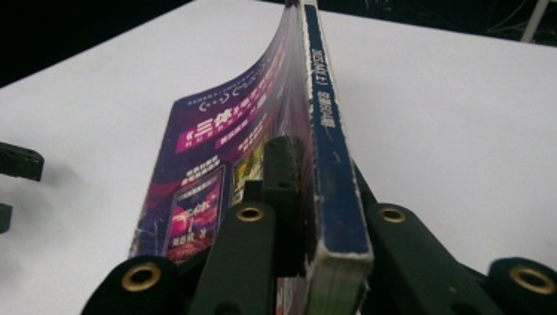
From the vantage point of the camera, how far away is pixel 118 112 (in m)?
0.333

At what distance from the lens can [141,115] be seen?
1.060 feet

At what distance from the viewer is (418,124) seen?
0.879ft

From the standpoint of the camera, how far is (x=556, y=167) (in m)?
0.220

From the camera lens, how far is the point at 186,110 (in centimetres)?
29.9

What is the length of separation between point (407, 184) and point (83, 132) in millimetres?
295

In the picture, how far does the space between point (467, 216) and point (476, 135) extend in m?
0.082

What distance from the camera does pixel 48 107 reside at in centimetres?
35.5

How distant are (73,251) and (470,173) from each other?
274mm

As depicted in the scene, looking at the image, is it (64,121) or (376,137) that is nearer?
(376,137)

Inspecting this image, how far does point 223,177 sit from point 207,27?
33.5 centimetres

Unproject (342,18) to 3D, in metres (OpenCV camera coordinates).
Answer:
(0.089, -0.192, 0.444)

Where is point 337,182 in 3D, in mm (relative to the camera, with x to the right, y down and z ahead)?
(12, 5, 64)

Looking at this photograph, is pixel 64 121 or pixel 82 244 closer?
pixel 82 244

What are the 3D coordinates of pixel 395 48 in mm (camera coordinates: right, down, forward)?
(134, -124, 366)

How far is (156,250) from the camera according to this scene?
7.62 inches

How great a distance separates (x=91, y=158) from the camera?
28.2cm

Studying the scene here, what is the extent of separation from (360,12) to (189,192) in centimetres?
163.2

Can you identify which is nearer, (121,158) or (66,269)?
(66,269)

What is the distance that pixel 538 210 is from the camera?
19.8 cm

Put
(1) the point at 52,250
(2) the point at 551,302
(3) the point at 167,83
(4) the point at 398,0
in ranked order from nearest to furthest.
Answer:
(2) the point at 551,302 < (1) the point at 52,250 < (3) the point at 167,83 < (4) the point at 398,0

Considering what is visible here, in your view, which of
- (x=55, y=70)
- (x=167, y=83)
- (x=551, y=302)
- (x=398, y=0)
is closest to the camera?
(x=551, y=302)

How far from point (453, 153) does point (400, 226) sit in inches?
7.82
